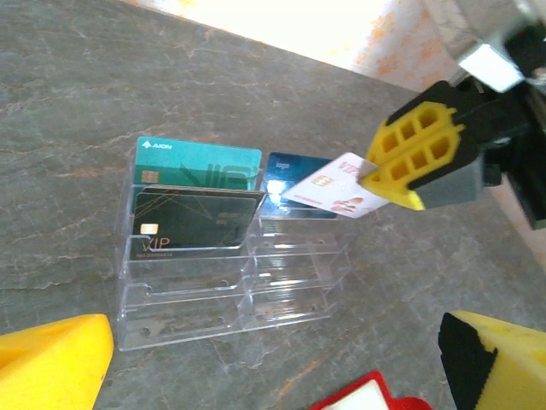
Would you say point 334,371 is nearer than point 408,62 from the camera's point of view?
Yes

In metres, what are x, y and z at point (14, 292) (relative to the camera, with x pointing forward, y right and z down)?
(0.234, -0.179, 0.061)

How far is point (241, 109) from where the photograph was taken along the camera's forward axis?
0.460 m

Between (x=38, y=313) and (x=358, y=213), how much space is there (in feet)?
0.795

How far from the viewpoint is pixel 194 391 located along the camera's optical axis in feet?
0.820

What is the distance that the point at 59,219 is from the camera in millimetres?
274

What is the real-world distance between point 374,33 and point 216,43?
31.8 cm

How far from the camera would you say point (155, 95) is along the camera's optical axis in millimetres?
402

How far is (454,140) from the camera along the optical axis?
16.4 cm

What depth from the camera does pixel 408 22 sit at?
63.4cm

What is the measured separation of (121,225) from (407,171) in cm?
23.6

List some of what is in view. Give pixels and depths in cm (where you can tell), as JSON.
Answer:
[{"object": "pale card", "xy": [331, 195], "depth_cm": 22.5}, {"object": "clear tray", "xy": [183, 316]}]

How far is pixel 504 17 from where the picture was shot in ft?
0.334

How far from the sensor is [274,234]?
0.283m

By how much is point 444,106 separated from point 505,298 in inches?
17.97

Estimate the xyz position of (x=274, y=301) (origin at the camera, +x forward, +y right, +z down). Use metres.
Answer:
(0.320, 0.005, 0.092)

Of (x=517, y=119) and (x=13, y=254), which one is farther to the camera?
(x=13, y=254)

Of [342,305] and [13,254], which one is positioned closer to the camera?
[13,254]
